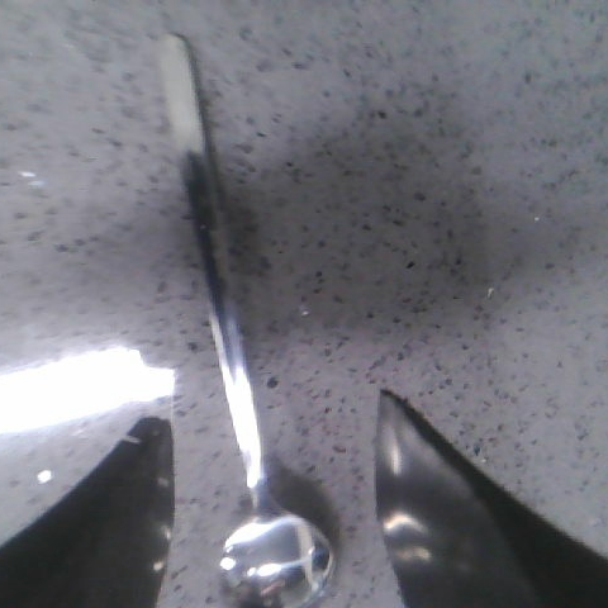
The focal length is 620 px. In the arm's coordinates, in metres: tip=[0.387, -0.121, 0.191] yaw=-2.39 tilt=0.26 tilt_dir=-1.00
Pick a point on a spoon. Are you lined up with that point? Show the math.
Spoon: pixel (278, 556)
Going straight down, the gripper lands at: (268, 367)
Error right in the image ≈ 0.001 m
Error up in the image ≈ -0.062 m
Image right, in the arm's axes = (cos(yaw), sin(yaw)) = (cos(-2.39), sin(-2.39)) = (-0.731, -0.683)
Image up, in the arm's axes = (-sin(yaw), cos(yaw)) = (0.683, -0.731)
Move = error right * image right + error up * image up = 0.001 * (-0.731, -0.683) + (-0.062) * (0.683, -0.731) = (-0.043, 0.045) m
New position = tip + move = (0.387, -0.121) + (-0.043, 0.045) = (0.344, -0.076) m
Distance to move = sqrt((-0.043)^2 + 0.045^2) = 0.062 m
Lined up (within 0.02 m)? 0.062 >= 0.02, so no
